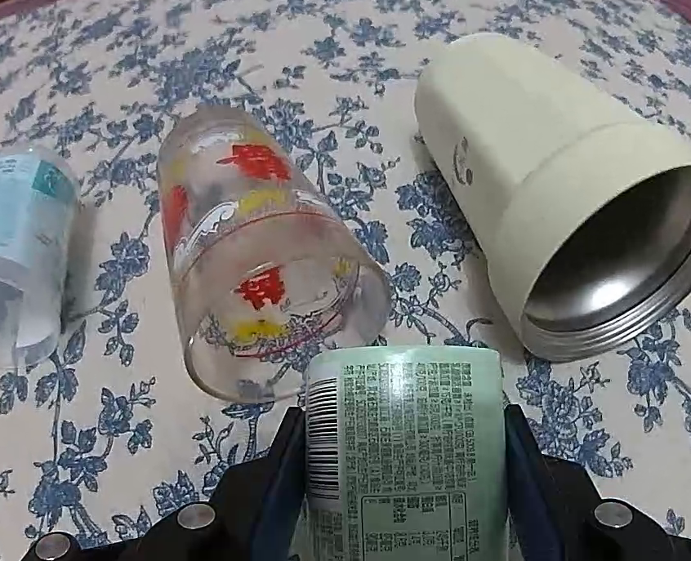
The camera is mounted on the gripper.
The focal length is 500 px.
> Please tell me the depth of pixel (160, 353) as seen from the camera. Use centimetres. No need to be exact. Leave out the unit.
18
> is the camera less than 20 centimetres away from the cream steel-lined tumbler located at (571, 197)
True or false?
true
